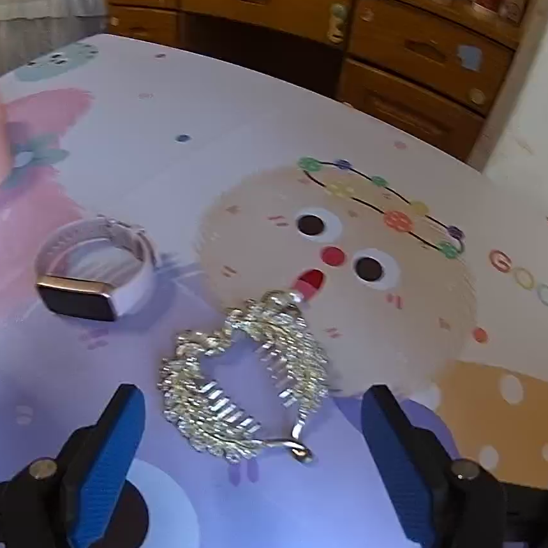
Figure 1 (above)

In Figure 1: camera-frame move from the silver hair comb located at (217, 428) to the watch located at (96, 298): 5.8 cm left, 5.4 cm up and 1.6 cm forward
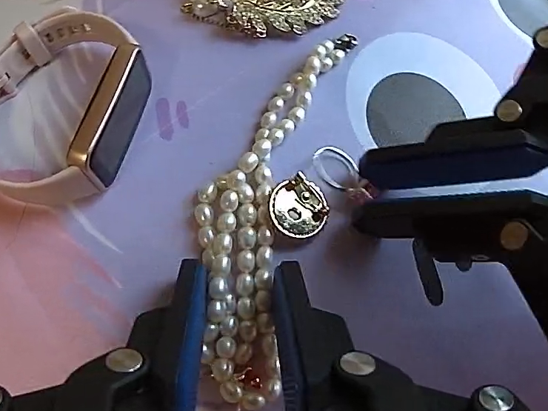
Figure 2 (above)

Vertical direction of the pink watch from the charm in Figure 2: up
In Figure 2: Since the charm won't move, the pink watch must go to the right in the image to meet it.
